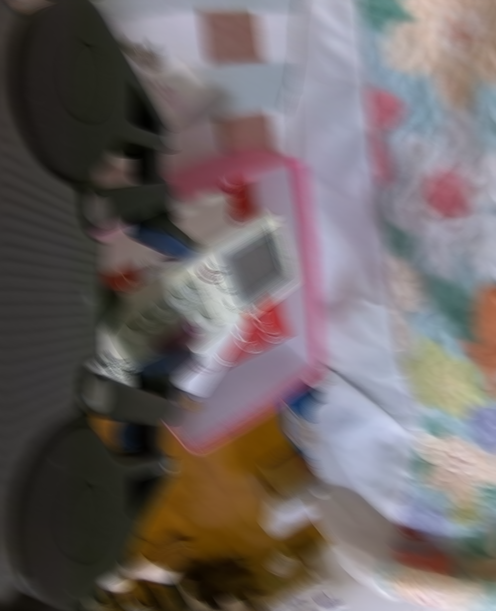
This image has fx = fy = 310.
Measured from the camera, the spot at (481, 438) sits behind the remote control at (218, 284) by 160 mm.
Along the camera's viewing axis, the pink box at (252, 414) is 386 mm out.
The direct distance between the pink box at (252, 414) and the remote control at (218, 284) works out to 273 mm.
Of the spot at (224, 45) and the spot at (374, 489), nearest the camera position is the spot at (224, 45).
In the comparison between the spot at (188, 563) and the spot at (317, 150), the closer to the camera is the spot at (317, 150).
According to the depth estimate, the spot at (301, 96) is 298 mm from the camera.
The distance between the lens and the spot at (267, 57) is 277 mm.
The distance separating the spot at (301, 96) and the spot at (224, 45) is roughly 107 mm.
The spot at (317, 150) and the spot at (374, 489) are 496 mm apart.
